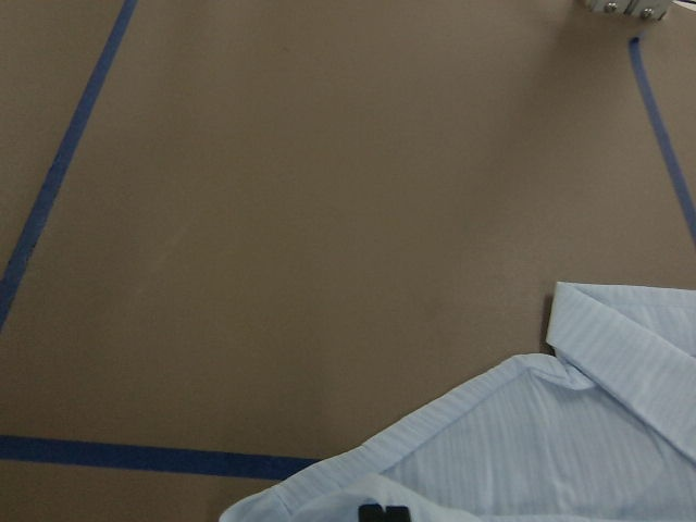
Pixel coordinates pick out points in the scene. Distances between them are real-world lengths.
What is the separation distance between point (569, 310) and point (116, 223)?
0.849ft

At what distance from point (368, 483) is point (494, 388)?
0.080 metres

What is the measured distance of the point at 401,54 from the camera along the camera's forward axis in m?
0.379

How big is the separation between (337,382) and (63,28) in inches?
12.45

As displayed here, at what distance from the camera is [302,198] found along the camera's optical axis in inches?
12.04

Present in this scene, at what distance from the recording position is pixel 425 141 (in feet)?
1.109

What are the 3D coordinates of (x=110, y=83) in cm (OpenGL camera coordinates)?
(-15.8, 12.0, -33.5)

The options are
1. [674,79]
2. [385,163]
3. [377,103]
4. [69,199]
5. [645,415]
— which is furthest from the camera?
[674,79]

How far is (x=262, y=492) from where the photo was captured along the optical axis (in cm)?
22.2

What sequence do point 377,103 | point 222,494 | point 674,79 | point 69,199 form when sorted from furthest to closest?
point 674,79
point 377,103
point 69,199
point 222,494

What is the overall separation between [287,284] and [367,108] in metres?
0.146

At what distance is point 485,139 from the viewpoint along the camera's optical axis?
345mm

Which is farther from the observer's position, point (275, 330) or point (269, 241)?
point (269, 241)

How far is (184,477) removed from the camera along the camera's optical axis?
0.224m

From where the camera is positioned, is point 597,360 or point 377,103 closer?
point 597,360

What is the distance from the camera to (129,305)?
0.262 m

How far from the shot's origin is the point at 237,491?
224 millimetres

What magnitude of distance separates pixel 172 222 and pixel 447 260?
160 mm

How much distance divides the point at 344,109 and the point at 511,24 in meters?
0.175

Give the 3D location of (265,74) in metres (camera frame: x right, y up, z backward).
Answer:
(-0.058, 0.133, -0.354)

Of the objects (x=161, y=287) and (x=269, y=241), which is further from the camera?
(x=269, y=241)

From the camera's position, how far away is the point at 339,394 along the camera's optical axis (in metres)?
0.249

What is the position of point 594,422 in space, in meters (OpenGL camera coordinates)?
(0.123, -0.080, -0.254)
